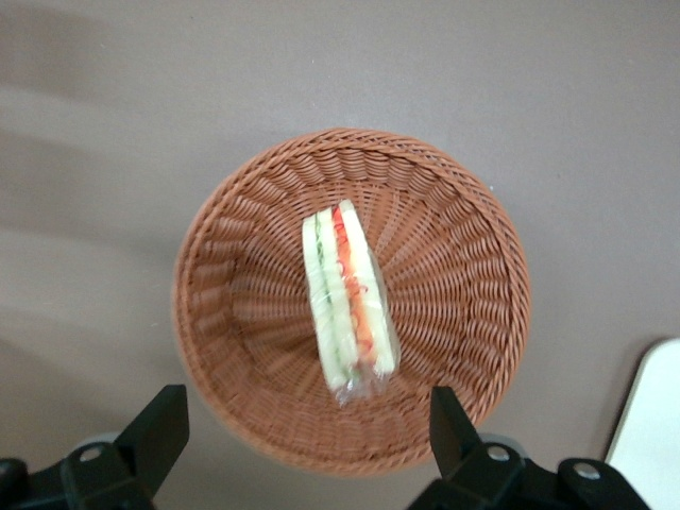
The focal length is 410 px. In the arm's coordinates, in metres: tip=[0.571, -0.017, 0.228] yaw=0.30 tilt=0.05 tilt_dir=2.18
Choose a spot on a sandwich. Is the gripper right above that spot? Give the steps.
Sandwich: at (346, 306)
Spot straight below the gripper: (326, 316)
Error right in the image ≈ 0.015 m
Error up in the image ≈ 0.007 m
Image right, in the arm's axes = (cos(yaw), sin(yaw)) = (cos(0.30), sin(0.30)) = (0.955, 0.296)
Image up, in the arm's axes = (-sin(yaw), cos(yaw)) = (-0.296, 0.955)
Move = error right × image right + error up × image up = 0.015 × (0.955, 0.296) + 0.007 × (-0.296, 0.955) = (0.012, 0.011) m
Target = tip + move = (0.571, -0.017) + (0.012, 0.011) = (0.583, -0.006) m
Distance to move = √(0.012² + 0.011²) = 0.016 m
Lined up (within 0.02 m)? 0.016 < 0.02, so yes
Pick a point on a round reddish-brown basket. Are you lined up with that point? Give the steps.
Round reddish-brown basket: at (457, 319)
Spot straight below the gripper: (326, 316)
Error right in the image ≈ 0.115 m
Error up in the image ≈ -0.028 m
Image right, in the arm's axes = (cos(yaw), sin(yaw)) = (cos(0.30), sin(0.30)) = (0.955, 0.296)
Image up, in the arm's axes = (-sin(yaw), cos(yaw)) = (-0.296, 0.955)
Move = error right × image right + error up × image up = 0.115 × (0.955, 0.296) + (-0.028) × (-0.296, 0.955) = (0.118, 0.007) m
Target = tip + move = (0.571, -0.017) + (0.118, 0.007) = (0.689, -0.010) m
Distance to move = √(0.118² + 0.007²) = 0.118 m
Lined up (within 0.02 m)? 0.118 ≥ 0.02, so no
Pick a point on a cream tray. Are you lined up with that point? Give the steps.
Cream tray: at (657, 425)
Spot straight below the gripper: (326, 316)
Error right in the image ≈ 0.319 m
Error up in the image ≈ -0.143 m
Image right, in the arm's axes = (cos(yaw), sin(yaw)) = (cos(0.30), sin(0.30)) = (0.955, 0.296)
Image up, in the arm's axes = (-sin(yaw), cos(yaw)) = (-0.296, 0.955)
Move = error right × image right + error up × image up = 0.319 × (0.955, 0.296) + (-0.143) × (-0.296, 0.955) = (0.347, -0.042) m
Target = tip + move = (0.571, -0.017) + (0.347, -0.042) = (0.918, -0.059) m
Distance to move = √(0.347² + (-0.042)²) = 0.350 m
Lined up (within 0.02 m)? 0.350 ≥ 0.02, so no
